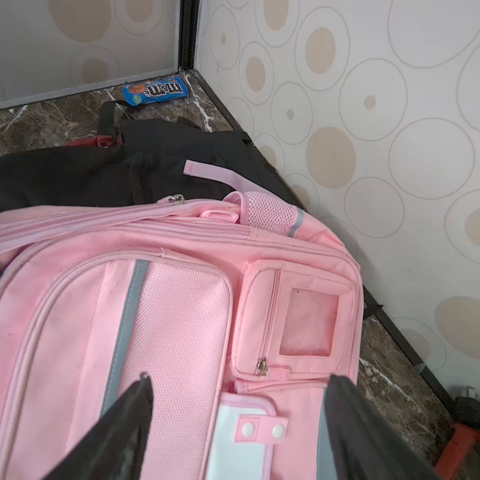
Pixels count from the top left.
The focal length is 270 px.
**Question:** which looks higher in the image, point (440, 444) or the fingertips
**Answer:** In the image, the fingertips appear higher than point (440, 444).

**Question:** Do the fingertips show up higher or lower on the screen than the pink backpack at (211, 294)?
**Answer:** The fingertips are lower in the picture.

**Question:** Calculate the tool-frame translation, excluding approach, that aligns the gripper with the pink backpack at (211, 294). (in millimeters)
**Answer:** Move the gripper 26mm left and 54mm down.

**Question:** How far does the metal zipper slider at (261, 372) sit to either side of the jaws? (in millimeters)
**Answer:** Maybe 19mm right.

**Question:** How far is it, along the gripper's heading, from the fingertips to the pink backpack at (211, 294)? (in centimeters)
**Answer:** That'd be 12.3cm.

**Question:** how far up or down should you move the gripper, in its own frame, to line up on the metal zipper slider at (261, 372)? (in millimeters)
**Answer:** It's 134mm down.

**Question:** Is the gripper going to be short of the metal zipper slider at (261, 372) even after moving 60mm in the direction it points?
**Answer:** yes

